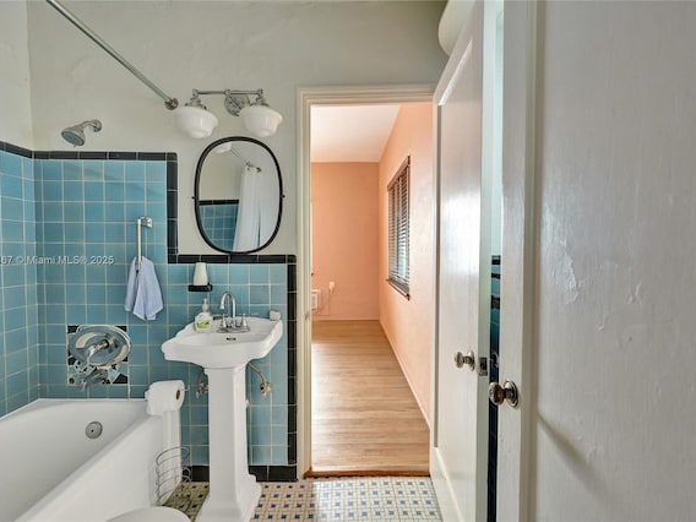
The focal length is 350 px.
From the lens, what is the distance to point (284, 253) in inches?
77.1

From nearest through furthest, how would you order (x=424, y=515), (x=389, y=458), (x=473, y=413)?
(x=473, y=413)
(x=424, y=515)
(x=389, y=458)

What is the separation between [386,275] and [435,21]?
3613 millimetres

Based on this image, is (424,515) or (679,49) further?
(424,515)

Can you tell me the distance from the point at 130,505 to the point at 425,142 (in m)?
2.73

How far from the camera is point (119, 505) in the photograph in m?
1.45

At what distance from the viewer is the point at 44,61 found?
192cm

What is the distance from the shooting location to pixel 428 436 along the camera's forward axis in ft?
7.78

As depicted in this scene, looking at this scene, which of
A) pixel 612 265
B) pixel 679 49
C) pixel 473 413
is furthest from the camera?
pixel 473 413

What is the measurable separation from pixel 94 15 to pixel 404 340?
10.9 feet

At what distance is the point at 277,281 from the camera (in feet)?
6.44

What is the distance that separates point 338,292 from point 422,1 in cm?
446

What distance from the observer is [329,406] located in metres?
2.83

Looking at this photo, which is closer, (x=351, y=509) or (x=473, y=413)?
(x=473, y=413)

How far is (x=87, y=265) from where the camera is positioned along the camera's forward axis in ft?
6.48

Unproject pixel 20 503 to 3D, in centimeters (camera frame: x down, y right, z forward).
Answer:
(107, -145, 157)

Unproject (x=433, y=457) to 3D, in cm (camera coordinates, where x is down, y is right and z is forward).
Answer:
(101, 44, 182)

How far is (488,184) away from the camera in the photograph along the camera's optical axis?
40.2 inches

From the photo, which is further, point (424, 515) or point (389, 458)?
point (389, 458)

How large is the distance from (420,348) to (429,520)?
126cm

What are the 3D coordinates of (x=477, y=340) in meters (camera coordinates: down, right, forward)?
(0.24, 0.40, 1.09)

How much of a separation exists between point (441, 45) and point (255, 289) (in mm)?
1619

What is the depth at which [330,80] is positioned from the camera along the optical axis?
6.29 feet
